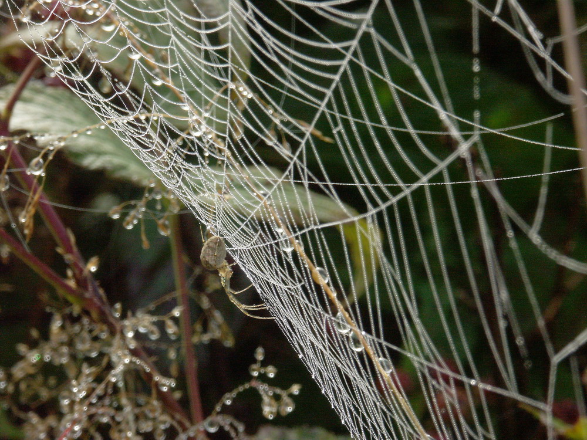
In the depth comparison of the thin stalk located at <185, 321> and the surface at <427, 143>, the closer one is the thin stalk located at <185, 321>.
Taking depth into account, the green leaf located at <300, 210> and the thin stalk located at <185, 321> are 0.044 metres apart.
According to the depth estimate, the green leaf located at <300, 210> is 0.182 metres from the camera.
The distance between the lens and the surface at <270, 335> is 0.257 metres.
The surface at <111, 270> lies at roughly 0.260 metres from the camera.
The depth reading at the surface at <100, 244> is 0.261 metres.
